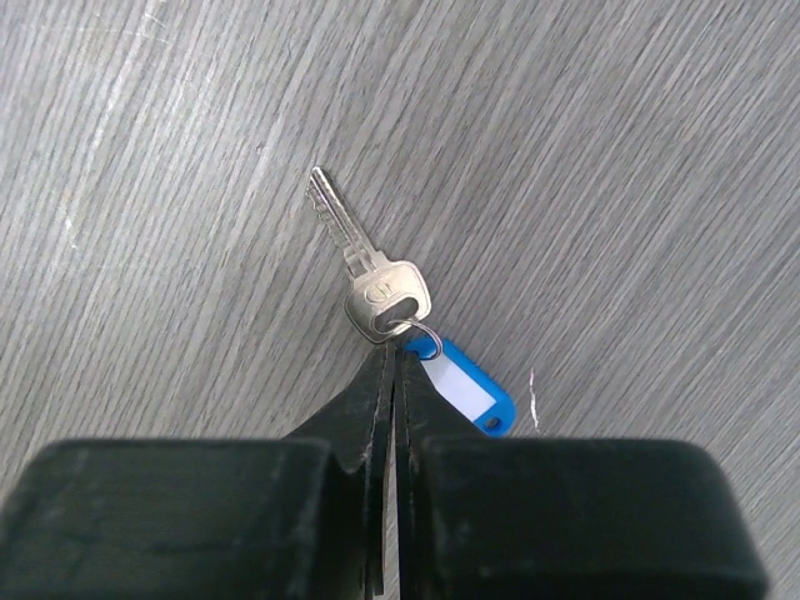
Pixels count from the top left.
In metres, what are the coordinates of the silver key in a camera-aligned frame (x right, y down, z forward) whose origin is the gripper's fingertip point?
(-0.002, -0.023, -0.008)
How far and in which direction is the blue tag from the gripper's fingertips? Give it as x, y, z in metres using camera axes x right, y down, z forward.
(0.020, 0.007, 0.002)
